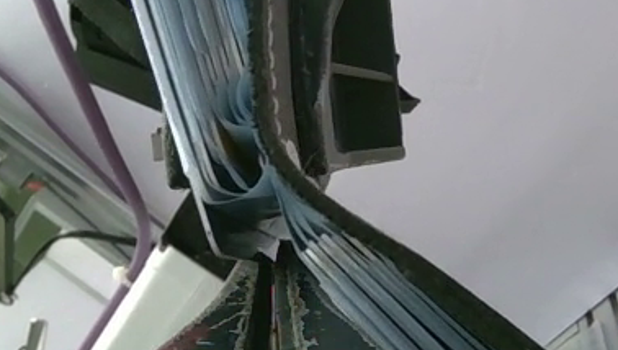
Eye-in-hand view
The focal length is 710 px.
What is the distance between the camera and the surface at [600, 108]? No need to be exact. 61 centimeters.
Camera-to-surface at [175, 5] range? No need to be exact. 14 centimeters.
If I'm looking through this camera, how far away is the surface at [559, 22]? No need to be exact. 58 centimeters.
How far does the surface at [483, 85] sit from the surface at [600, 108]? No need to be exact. 10 centimeters.
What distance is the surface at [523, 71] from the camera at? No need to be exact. 61 centimeters.
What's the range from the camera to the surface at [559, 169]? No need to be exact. 64 centimeters.
